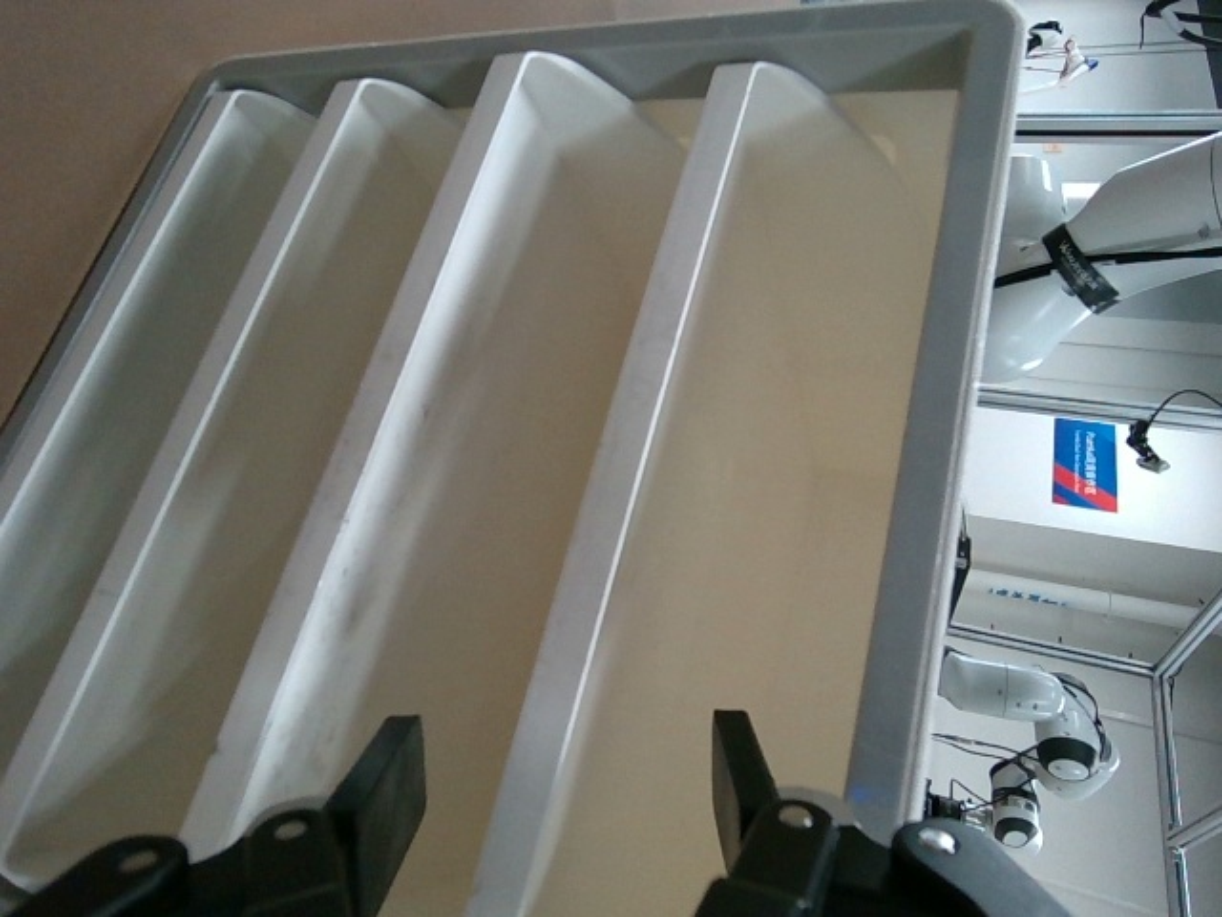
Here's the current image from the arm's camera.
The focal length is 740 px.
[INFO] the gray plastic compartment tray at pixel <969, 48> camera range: 18.0cm.
